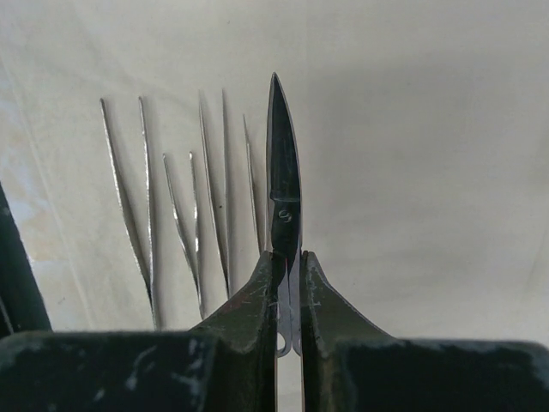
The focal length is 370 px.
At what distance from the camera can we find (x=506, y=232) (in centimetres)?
21.6

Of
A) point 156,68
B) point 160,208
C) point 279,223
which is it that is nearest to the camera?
point 279,223

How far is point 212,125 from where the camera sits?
0.660 ft

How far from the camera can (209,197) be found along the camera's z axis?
0.209m

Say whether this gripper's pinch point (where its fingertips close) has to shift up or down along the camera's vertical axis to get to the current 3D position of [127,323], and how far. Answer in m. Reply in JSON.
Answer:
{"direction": "down", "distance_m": 0.051}

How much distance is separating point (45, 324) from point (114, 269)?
6.4 cm

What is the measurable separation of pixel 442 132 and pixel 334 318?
0.515 feet

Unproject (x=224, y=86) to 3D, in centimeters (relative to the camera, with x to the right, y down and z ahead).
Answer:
(-2.6, -6.2, 19.5)

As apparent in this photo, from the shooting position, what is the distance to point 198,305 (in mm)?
232

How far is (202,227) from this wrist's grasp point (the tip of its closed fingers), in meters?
0.084

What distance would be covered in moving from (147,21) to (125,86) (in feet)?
0.111

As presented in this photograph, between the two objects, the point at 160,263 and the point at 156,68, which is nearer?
the point at 156,68

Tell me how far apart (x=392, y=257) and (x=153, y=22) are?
182mm

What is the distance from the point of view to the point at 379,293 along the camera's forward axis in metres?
0.229

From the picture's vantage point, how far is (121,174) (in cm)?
20.9

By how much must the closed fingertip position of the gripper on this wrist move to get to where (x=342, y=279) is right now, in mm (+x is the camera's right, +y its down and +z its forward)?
(35, 24, 77)

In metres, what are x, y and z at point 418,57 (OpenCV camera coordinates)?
(0.076, -0.078, 0.189)

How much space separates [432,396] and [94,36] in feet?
0.702

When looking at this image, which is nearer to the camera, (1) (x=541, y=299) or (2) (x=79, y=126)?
(2) (x=79, y=126)

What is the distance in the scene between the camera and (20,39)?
190 mm

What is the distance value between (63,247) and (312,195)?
148 millimetres

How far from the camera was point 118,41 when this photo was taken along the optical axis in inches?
7.48

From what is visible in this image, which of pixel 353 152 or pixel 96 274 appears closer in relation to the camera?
pixel 353 152

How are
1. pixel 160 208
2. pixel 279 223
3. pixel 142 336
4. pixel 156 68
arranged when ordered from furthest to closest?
pixel 160 208 → pixel 156 68 → pixel 279 223 → pixel 142 336

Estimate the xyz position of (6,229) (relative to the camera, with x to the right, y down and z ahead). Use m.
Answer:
(-0.155, 0.014, 0.225)

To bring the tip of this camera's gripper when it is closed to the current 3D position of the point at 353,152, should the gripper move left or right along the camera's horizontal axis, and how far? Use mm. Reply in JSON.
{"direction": "right", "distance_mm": 37}

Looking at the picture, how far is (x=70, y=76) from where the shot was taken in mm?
195
